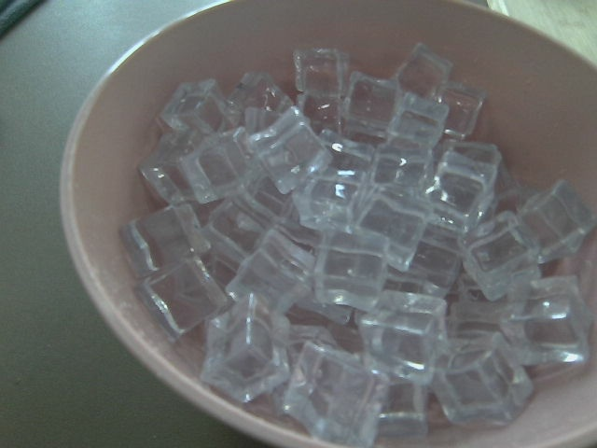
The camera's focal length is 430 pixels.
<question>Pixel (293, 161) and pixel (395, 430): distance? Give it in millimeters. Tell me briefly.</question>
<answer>106 mm</answer>
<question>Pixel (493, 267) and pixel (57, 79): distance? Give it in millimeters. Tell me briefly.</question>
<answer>316 mm</answer>
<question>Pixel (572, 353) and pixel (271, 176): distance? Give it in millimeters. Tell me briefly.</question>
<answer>125 mm</answer>
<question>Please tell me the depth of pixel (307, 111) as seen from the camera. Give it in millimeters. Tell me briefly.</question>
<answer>218 mm from the camera.</answer>
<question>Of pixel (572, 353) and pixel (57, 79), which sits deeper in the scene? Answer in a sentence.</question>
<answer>The farther one is pixel (57, 79).</answer>
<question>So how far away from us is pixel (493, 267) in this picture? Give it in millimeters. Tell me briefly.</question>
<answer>165 mm from the camera.</answer>
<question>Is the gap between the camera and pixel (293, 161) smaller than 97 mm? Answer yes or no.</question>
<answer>No</answer>
